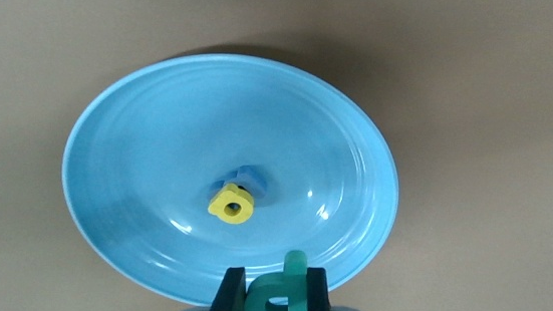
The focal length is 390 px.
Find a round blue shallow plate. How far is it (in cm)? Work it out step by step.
Pixel: (186, 120)
Endpoints: (66, 197), (390, 155)
Size in pixels = √((390 − 66)² + (197 − 155)²) = 327 px
Actual size ≈ 18.8 cm
Depth = focal length × actual size ÷ size in pixels = 390 × 18.8 ÷ 327 = 22.4 cm
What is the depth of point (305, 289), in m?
0.148
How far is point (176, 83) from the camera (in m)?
0.209
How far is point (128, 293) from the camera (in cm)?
31.1
